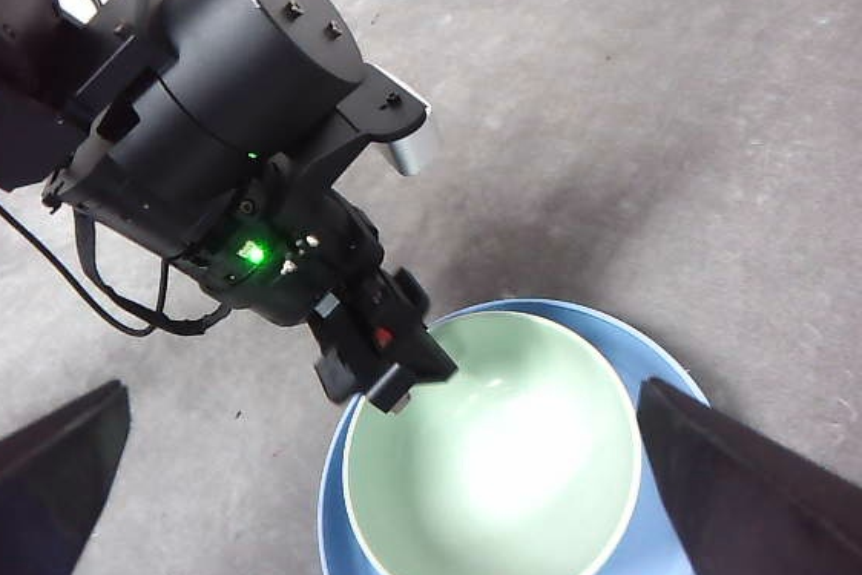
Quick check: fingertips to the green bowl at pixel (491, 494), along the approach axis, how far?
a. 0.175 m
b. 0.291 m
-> a. 0.175 m
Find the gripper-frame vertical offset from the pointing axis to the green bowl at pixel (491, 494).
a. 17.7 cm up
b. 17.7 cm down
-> b. 17.7 cm down
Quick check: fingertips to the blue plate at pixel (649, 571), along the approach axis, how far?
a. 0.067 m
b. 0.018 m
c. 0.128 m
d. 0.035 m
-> c. 0.128 m
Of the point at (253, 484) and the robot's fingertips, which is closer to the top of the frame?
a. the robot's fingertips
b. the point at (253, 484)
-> a. the robot's fingertips
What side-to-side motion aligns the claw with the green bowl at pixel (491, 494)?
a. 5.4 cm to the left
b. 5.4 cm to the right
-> b. 5.4 cm to the right
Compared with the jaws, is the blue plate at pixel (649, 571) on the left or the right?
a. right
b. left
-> a. right
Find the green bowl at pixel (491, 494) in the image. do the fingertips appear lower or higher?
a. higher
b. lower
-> a. higher
